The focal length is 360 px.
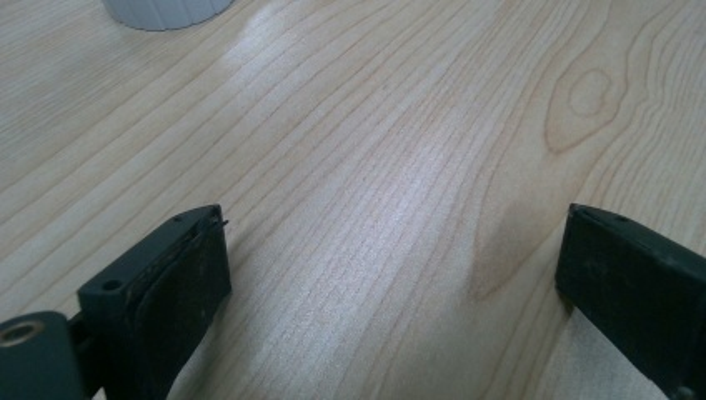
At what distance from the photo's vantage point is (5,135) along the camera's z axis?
12.0 centimetres

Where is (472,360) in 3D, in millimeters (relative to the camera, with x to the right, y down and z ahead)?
(29, 39, 88)

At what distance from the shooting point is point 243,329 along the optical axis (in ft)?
0.301

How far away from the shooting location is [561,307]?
9.3 centimetres

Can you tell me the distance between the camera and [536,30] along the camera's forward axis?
0.142 m

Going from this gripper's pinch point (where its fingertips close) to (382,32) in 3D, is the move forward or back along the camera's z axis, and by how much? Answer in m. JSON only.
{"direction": "forward", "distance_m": 0.028}

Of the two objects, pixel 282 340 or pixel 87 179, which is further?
pixel 87 179

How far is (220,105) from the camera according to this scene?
0.125m

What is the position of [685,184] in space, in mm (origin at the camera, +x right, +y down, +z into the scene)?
(101, -5, 109)

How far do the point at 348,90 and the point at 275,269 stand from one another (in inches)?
2.66

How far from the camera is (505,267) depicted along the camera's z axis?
0.098 m

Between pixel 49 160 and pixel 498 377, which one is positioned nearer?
pixel 498 377

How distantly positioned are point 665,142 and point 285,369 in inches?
5.34

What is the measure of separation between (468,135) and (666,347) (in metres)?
0.075

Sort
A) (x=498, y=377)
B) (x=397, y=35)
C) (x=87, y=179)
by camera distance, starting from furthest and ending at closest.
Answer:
(x=397, y=35), (x=87, y=179), (x=498, y=377)

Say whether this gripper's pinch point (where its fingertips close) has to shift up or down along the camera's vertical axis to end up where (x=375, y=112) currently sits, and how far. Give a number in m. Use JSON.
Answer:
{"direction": "up", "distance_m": 0.037}

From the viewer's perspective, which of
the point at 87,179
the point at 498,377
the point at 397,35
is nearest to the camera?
the point at 498,377

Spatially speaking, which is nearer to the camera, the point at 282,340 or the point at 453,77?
the point at 282,340

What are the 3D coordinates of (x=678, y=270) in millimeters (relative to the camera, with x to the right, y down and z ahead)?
(53, 11, 58)

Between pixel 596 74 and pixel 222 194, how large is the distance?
138mm

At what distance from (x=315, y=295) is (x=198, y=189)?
4.9 cm

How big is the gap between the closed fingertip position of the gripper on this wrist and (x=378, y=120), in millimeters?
35

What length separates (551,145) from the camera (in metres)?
0.117

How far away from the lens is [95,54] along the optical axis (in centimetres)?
13.8

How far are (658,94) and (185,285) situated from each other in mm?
160

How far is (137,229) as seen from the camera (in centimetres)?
10.5

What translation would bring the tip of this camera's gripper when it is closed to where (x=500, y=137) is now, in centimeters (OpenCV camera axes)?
(3.9, -2.8, 0.5)
